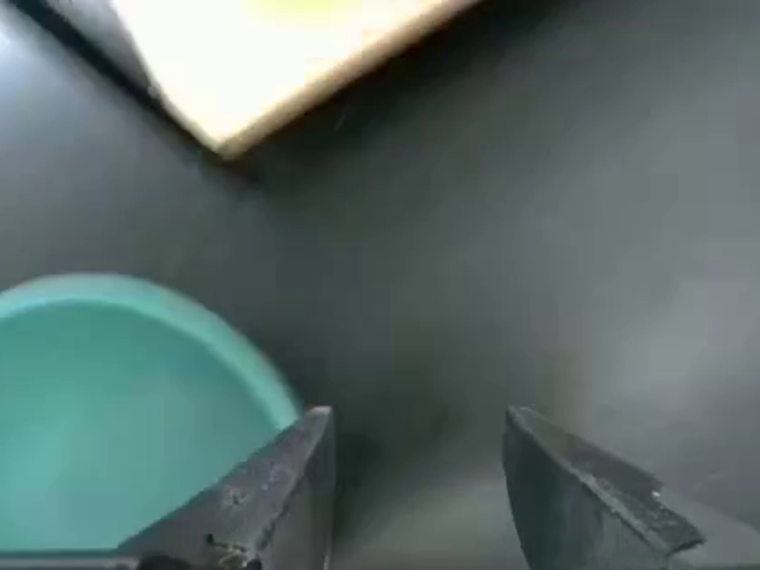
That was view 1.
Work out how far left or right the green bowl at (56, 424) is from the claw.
Left: 124 mm

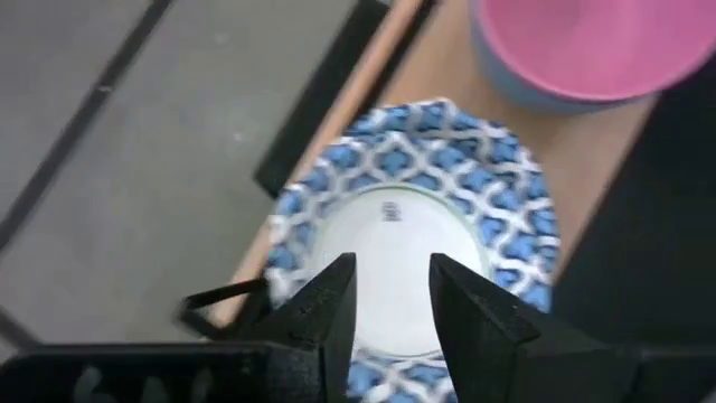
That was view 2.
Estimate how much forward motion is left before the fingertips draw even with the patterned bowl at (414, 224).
About 179 mm

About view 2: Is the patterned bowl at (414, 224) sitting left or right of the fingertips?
Right

